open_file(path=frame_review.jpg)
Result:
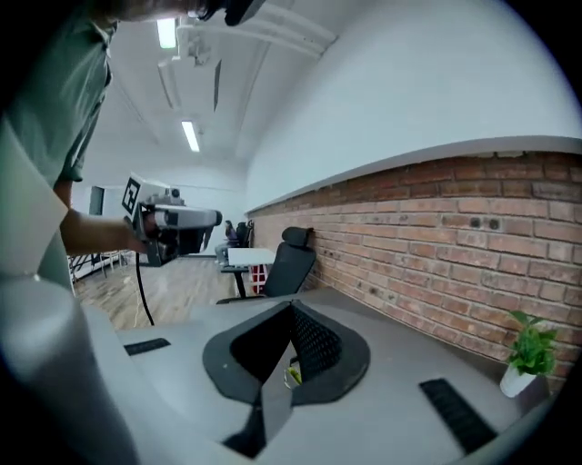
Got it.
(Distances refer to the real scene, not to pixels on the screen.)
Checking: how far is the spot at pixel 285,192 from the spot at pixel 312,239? about 0.497 metres
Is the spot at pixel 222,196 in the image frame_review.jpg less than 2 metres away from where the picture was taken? no
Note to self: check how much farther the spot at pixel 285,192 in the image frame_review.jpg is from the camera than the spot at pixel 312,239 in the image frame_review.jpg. about 0.165 metres
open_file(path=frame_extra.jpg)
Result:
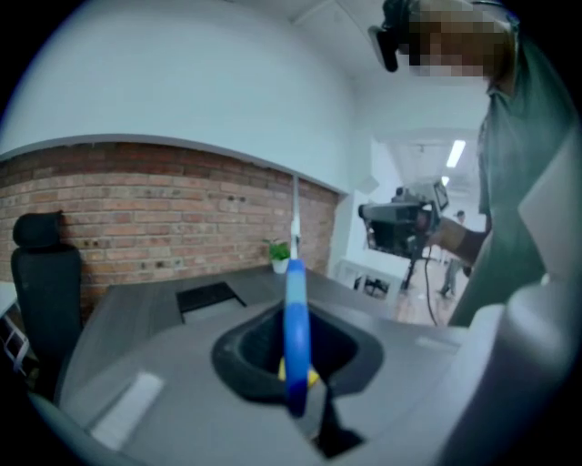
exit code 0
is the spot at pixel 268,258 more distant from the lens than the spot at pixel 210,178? yes
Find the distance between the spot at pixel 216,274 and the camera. about 0.699 metres
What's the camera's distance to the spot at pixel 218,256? about 0.710 metres
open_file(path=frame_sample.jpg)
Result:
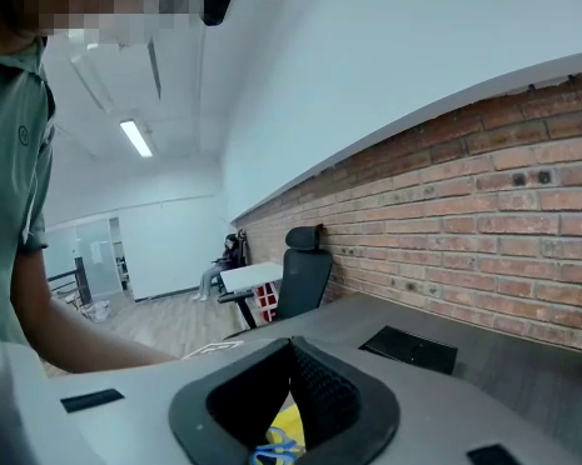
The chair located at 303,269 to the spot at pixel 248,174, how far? about 1.286 metres
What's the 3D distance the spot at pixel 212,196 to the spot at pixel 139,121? about 1.962 metres
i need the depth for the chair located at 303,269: about 1.113 metres
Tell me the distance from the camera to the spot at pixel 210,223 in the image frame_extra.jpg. about 0.659 metres
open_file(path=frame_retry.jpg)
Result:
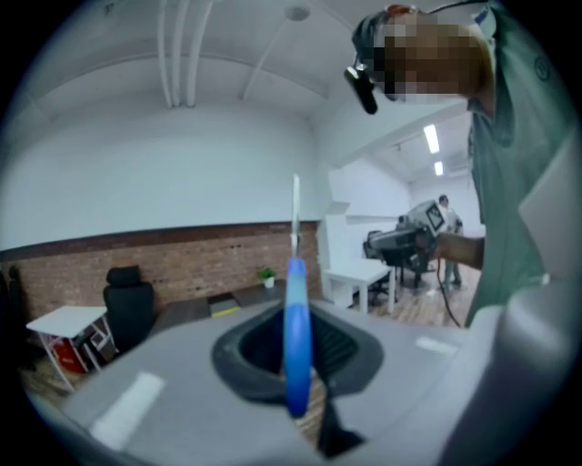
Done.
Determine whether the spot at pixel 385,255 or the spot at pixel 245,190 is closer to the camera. the spot at pixel 385,255
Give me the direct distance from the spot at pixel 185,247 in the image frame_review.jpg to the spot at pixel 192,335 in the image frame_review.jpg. about 0.368 metres
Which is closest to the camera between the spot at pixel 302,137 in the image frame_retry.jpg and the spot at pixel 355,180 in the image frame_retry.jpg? the spot at pixel 302,137 in the image frame_retry.jpg
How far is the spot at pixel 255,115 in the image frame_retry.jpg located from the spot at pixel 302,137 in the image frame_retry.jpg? about 0.676 metres
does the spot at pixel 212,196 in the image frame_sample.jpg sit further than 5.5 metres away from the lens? no
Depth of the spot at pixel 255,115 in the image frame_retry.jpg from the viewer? about 1.328 metres
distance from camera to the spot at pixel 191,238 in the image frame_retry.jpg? about 1.077 metres
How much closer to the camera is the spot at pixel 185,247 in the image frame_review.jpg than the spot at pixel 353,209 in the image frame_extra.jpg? 1.077 metres
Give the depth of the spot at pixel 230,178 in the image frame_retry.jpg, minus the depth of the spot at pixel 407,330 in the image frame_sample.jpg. 0.659 metres
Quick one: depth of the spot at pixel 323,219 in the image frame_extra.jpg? about 1.294 metres
